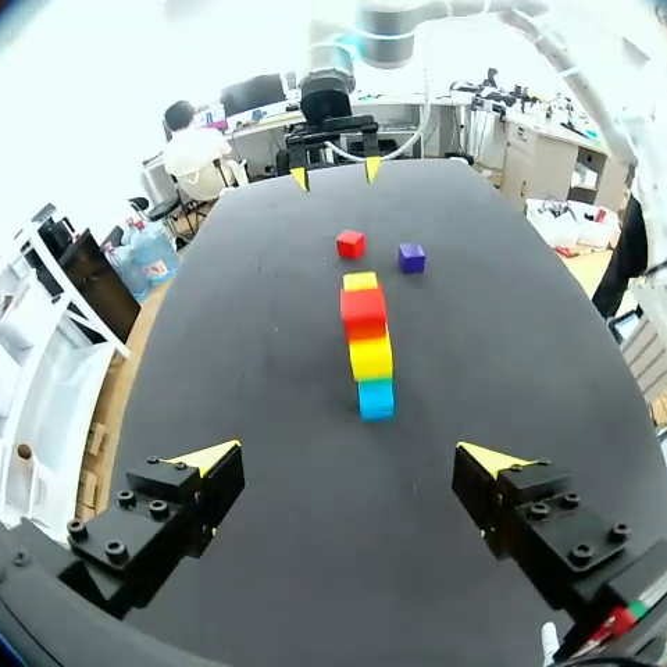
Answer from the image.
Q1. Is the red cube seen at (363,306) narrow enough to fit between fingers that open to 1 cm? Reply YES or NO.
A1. NO

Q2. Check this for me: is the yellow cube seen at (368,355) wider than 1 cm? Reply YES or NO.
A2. YES

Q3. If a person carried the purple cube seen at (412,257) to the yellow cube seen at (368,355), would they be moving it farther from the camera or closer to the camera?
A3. closer

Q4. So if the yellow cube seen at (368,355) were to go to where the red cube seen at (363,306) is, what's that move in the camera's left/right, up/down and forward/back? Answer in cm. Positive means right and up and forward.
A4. -0.5, +3.5, -1.2

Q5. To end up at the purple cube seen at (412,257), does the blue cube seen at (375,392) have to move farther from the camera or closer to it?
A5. farther

